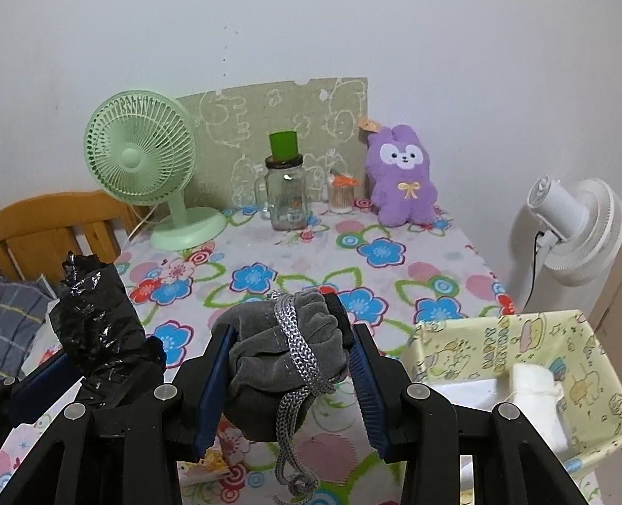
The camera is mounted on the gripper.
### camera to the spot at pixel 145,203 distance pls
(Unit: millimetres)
about 514 mm

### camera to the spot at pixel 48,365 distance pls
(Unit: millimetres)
about 95 mm

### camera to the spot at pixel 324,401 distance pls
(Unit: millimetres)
about 294 mm

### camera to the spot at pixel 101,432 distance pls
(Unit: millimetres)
about 57 mm

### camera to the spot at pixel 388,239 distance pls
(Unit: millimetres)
about 558 mm

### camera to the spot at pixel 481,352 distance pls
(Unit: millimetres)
about 251 mm

